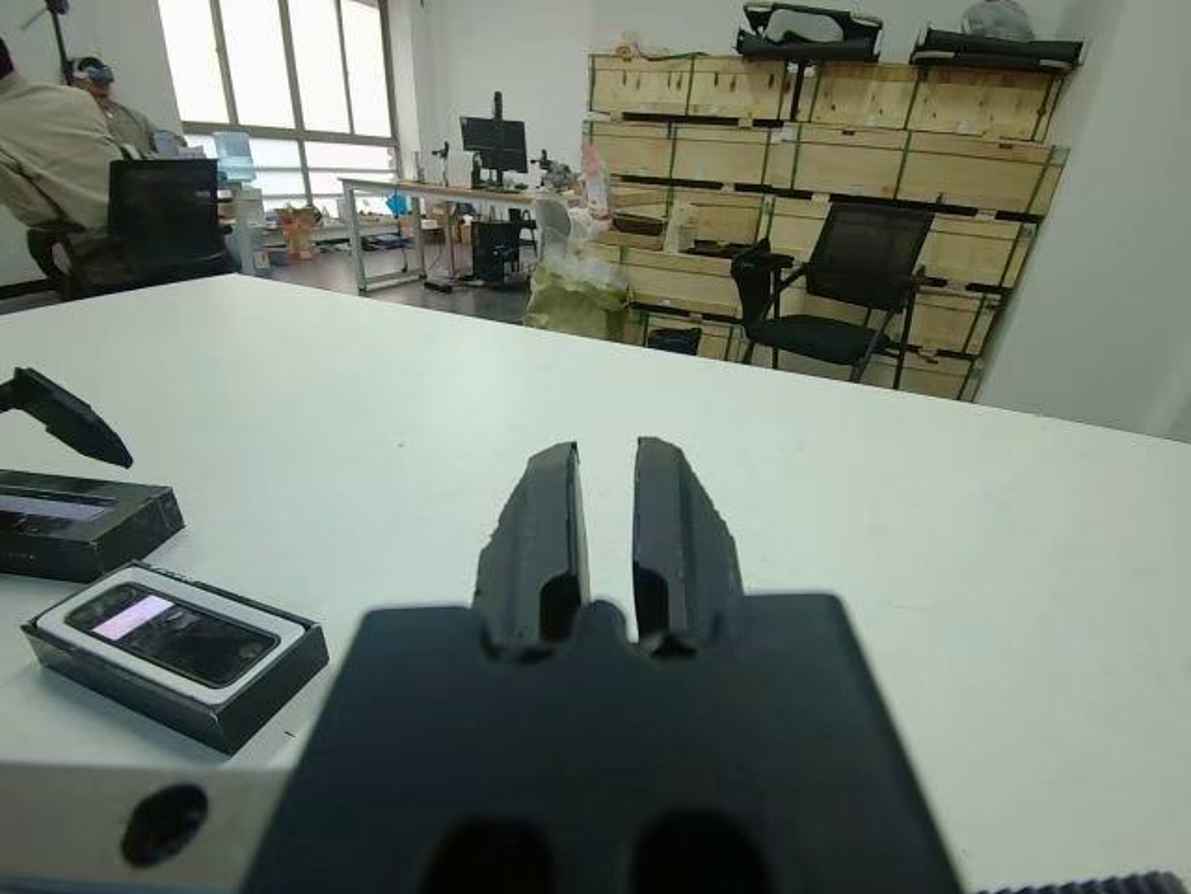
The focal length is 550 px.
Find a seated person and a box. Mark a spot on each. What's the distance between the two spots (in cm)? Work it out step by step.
Seated person: at (58, 161), depth ≈ 176.3 cm
Box: at (226, 693), depth ≈ 19.2 cm
Offset across the image ≈ 207.1 cm
Depth offset = 176.3 - 19.2 = 157.1 cm
Distance = sqrt(offset across the image^2 + depth offset^2) = sqrt(207.1^2 + 157.1^2) = 259.9 cm
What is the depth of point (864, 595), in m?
0.296
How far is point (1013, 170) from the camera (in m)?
2.087
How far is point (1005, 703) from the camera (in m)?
0.236
